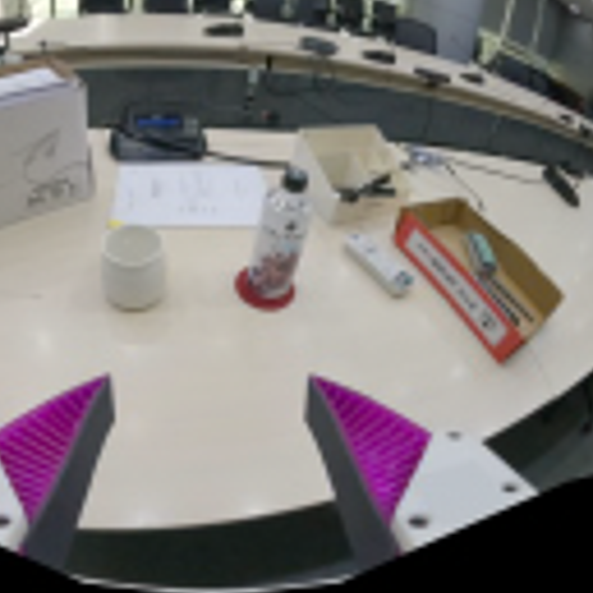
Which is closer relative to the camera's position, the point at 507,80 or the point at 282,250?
the point at 282,250

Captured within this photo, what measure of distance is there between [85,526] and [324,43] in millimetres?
2300

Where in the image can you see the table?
(204, 365)

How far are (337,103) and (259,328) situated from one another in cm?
194.2

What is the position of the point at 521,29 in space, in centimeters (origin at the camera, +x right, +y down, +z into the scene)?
(550.2, -540.8, 631.1)

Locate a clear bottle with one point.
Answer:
(278,236)

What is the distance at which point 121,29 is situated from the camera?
5.356 feet

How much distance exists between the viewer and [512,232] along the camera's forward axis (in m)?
0.934

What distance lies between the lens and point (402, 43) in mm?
3154

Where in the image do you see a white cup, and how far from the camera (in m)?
(135, 268), 0.454 m

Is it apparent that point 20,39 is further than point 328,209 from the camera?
Yes

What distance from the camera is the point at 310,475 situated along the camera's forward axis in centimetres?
42.2

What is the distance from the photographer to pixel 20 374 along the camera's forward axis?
1.292ft

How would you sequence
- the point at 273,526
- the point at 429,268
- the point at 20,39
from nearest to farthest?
the point at 429,268, the point at 273,526, the point at 20,39

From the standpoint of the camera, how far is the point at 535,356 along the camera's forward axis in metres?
0.640

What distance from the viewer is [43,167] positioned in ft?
1.701

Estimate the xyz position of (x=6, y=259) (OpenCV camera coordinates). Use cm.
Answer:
(-43.6, -4.2, 49.5)

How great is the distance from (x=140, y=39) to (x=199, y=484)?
6.330ft

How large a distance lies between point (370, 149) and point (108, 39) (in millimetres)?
1534

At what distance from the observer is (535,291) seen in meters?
0.732
